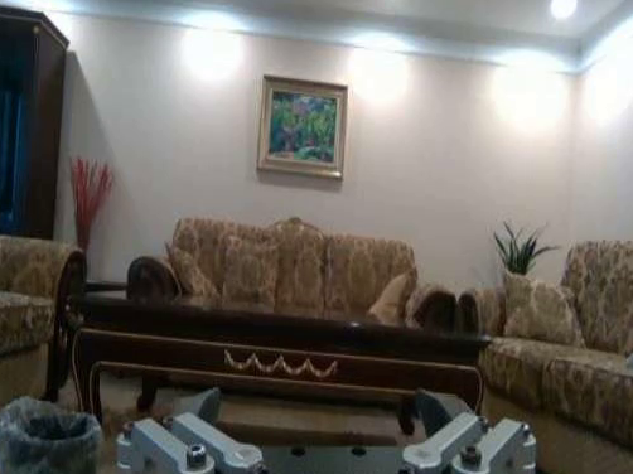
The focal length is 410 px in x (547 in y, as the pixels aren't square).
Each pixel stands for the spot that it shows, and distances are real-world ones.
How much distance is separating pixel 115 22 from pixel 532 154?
3.998 meters

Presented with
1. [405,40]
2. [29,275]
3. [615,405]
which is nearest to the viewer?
[615,405]

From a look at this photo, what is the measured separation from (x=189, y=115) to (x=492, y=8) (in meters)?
2.758

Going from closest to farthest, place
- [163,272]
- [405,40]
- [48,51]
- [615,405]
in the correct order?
[615,405] → [163,272] → [48,51] → [405,40]

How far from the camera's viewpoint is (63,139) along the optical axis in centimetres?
359.6

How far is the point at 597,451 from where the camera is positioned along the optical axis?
5.081 ft

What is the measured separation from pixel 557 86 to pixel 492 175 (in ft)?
3.068

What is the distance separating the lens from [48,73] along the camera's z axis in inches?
133.44

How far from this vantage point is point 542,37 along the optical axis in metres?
3.972

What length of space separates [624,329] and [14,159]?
4.258m

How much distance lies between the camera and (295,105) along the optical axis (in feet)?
12.443

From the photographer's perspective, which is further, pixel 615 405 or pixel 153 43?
pixel 153 43

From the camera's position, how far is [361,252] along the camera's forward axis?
3443 mm

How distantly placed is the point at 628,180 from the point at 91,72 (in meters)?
4.553

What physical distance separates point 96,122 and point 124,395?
2095 millimetres

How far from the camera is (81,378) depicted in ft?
5.094

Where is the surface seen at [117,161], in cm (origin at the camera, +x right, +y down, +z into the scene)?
(-180.1, -50.9, 362.6)

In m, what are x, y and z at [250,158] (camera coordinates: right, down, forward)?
(-0.613, -0.539, 3.741)

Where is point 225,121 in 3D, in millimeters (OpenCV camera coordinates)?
(-845, -791, 3745)

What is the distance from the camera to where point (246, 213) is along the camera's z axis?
3.700m

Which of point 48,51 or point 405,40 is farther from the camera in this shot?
point 405,40

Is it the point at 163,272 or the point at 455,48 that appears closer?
the point at 163,272

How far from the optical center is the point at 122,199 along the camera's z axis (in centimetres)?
360.4
